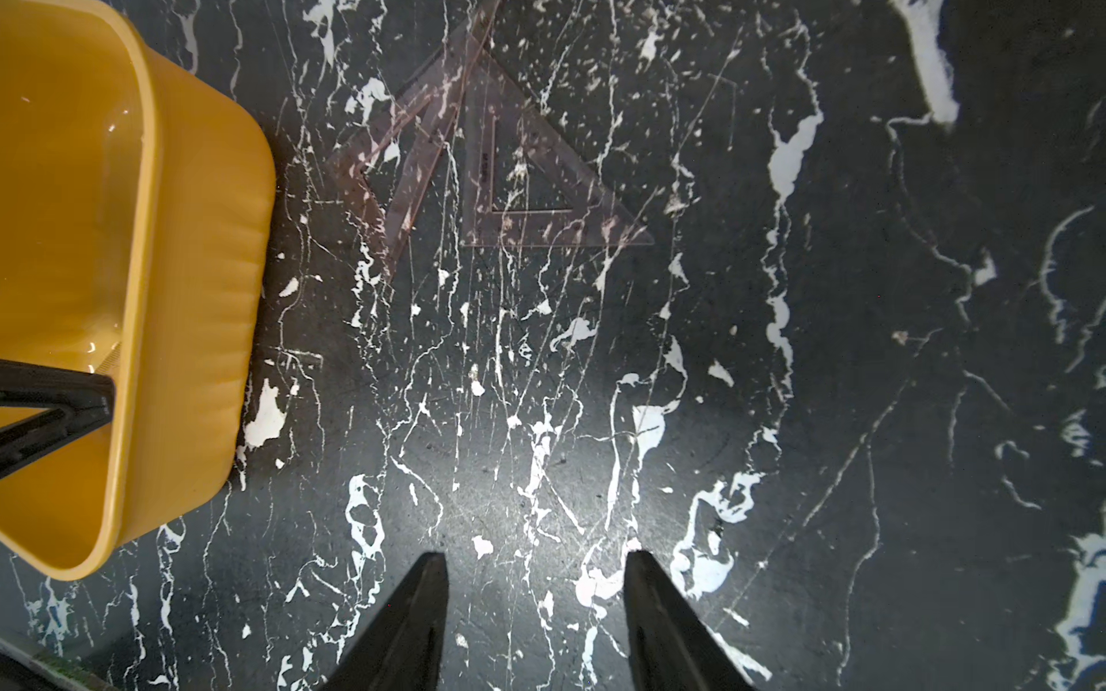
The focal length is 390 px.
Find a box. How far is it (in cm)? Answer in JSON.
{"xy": [196, 270], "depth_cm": 18.3}
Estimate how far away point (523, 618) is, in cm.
19.4
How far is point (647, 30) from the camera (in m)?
0.161
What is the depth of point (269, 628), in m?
0.245
